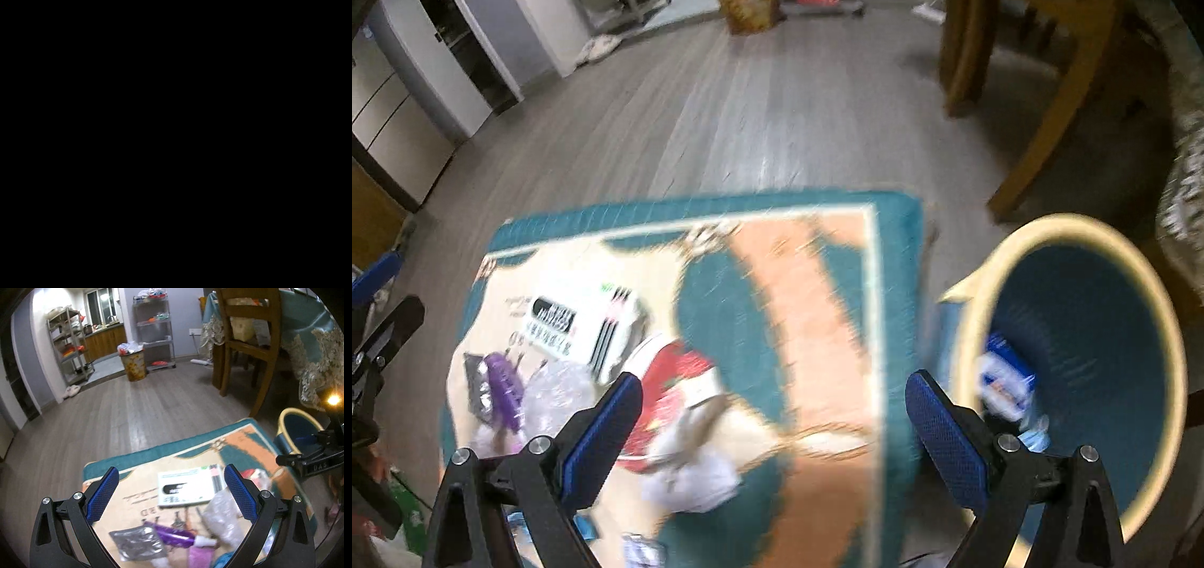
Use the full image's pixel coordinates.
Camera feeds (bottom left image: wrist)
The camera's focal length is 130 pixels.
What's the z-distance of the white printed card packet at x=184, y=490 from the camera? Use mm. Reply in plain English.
The range from the camera to the white printed card packet at x=184, y=490 is 228 mm.
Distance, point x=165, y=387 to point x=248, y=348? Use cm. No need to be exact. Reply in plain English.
Straight-line distance, point x=165, y=387 to point x=248, y=348: 72 cm.
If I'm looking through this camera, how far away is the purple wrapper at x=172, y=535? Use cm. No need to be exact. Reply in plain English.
The estimated depth of the purple wrapper at x=172, y=535 from the camera is 17 cm.
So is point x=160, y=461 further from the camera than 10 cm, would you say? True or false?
true
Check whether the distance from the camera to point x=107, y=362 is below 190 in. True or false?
true
